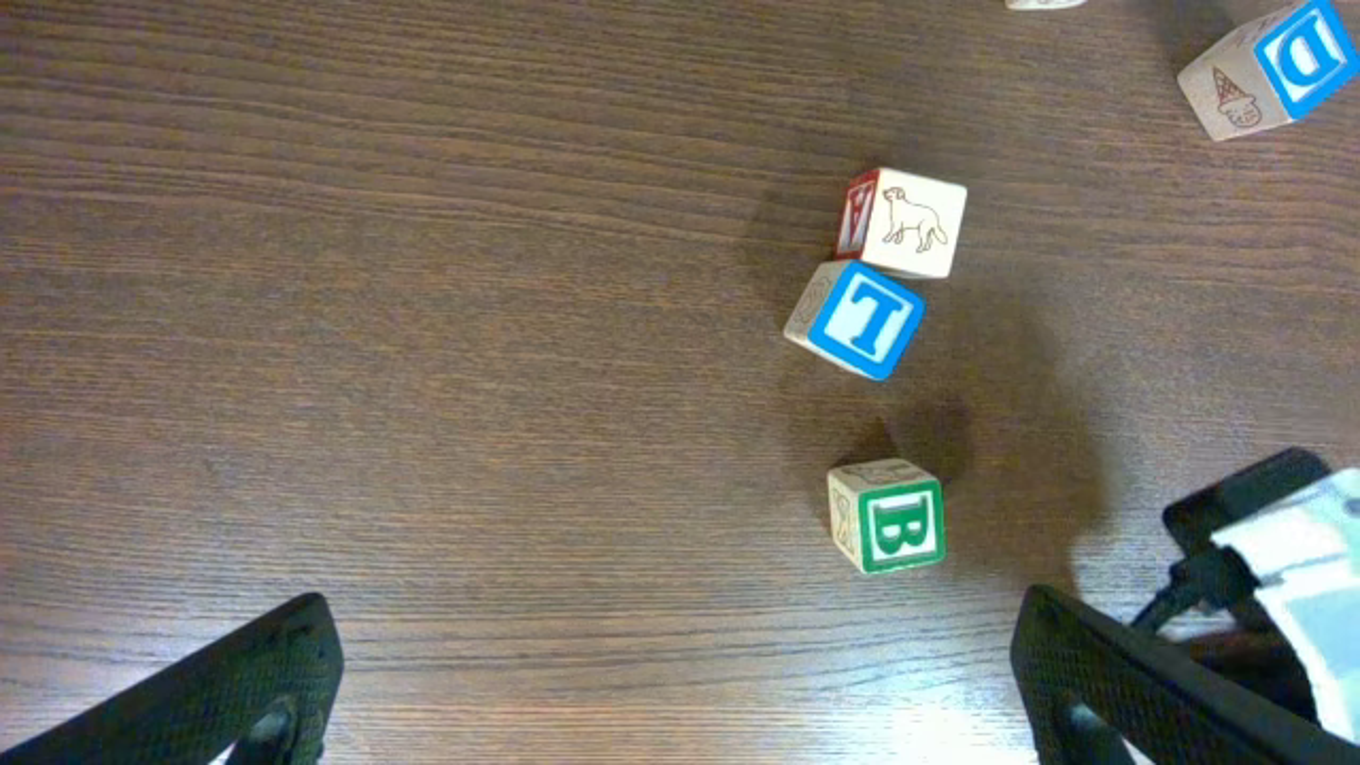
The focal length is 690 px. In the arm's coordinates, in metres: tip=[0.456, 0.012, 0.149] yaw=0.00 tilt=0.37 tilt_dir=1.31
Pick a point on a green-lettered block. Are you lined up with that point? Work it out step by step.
Green-lettered block: pixel (885, 491)
Spot straight below the gripper: (638, 434)
Error right in the image ≈ 0.082 m
Error up in the image ≈ -0.015 m
Image right, in the arm's axes = (cos(yaw), sin(yaw)) = (cos(0.00), sin(0.00)) = (1.000, 0.000)
Image up, in the arm's axes = (-sin(yaw), cos(yaw)) = (0.000, 1.000)
Move = error right × image right + error up × image up = 0.082 × (1.000, 0.000) + (-0.015) × (0.000, 1.000) = (0.082, -0.015) m
New position = tip + move = (0.456, 0.012) + (0.082, -0.015) = (0.538, -0.003) m
Length of the move = √(0.082² + (-0.015)²) = 0.083 m
Lined up (within 0.02 m)? 0.083 ≥ 0.02, so no
